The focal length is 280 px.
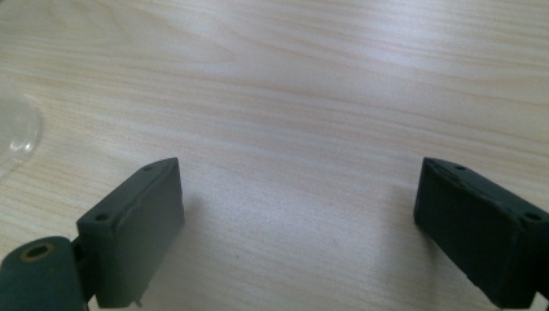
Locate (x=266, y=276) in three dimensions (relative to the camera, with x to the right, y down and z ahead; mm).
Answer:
(-3, 42, 98)

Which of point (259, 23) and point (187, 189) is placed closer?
point (187, 189)

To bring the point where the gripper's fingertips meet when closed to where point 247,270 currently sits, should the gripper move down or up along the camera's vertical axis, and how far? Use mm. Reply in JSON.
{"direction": "down", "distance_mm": 34}

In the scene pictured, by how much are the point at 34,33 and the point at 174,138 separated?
4.46 inches

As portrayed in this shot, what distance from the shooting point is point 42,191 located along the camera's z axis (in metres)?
0.113

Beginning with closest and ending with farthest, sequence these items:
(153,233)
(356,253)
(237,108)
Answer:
(153,233) → (356,253) → (237,108)

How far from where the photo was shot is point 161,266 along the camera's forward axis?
0.325ft

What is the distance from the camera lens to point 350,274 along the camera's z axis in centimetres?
9.8

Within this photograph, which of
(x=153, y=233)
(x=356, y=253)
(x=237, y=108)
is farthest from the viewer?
(x=237, y=108)

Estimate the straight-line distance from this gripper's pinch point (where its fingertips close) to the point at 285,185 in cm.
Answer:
0.7

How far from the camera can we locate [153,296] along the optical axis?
95 millimetres

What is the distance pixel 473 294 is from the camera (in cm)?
9.5

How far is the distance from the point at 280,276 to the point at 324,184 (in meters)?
0.039

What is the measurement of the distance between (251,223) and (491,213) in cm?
7.3

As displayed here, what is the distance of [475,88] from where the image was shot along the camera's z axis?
137 millimetres

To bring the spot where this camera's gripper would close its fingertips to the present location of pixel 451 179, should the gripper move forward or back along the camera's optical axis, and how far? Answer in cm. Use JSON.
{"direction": "back", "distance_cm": 3.7}

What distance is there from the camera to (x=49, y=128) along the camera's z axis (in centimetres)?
12.6

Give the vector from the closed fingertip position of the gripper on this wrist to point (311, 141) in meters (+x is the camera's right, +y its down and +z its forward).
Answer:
(0.007, -0.012, 0.010)

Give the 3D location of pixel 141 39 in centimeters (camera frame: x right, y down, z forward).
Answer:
(-7.3, -6.3, 15.4)

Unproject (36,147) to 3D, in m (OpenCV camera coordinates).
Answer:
(-0.104, -0.004, 0.122)

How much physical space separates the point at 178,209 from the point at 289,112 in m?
0.067

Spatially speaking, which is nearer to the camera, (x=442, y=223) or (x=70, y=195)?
(x=442, y=223)

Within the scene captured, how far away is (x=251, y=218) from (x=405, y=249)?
57mm

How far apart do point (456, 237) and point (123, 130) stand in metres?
0.131

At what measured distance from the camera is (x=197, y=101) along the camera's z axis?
0.133 meters

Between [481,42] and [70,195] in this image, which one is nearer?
[70,195]

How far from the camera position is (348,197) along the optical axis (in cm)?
11.1
